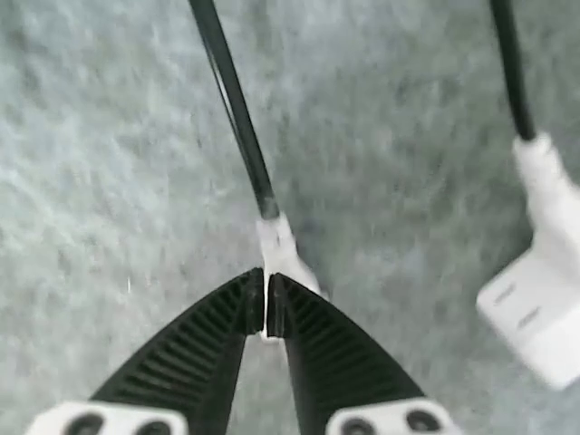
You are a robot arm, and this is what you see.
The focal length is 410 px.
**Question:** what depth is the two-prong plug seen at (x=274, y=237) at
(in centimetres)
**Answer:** 13.0 cm

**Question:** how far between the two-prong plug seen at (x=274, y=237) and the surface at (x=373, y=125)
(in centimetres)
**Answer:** 4.5 cm

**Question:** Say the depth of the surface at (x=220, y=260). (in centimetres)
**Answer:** 13.6 cm

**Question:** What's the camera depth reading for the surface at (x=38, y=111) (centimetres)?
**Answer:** 12.2 cm

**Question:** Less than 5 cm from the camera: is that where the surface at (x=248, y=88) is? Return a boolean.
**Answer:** False

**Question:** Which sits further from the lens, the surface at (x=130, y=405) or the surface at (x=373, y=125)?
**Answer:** The surface at (x=373, y=125)

